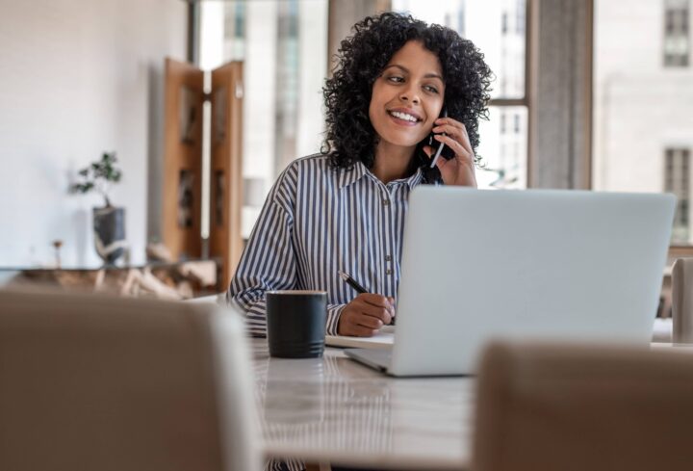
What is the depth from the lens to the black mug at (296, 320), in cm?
137.3
